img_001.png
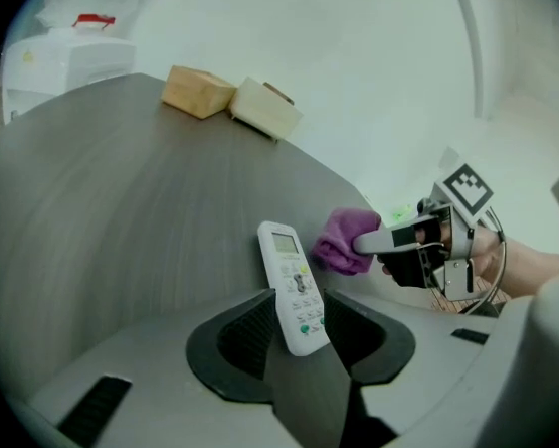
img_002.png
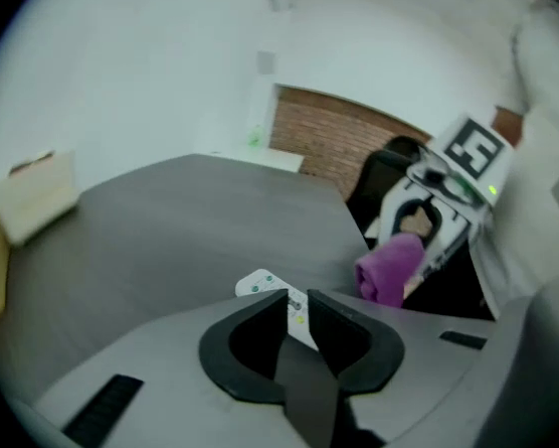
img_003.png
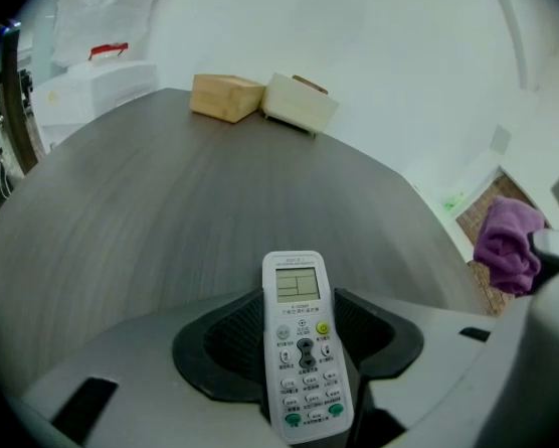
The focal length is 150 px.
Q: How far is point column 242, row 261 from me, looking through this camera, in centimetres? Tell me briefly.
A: The camera is 12.6 cm from point column 242, row 261.
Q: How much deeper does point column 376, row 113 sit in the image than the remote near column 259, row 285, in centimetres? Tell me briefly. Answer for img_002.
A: Looks like 101.4 cm.
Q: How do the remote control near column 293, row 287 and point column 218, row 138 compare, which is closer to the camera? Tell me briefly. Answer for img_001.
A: Closer: the remote control near column 293, row 287
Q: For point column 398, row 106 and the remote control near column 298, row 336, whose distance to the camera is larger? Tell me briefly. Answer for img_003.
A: Point column 398, row 106 is further away.
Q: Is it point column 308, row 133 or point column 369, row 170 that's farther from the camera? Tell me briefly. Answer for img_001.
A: Point column 369, row 170 is more distant.
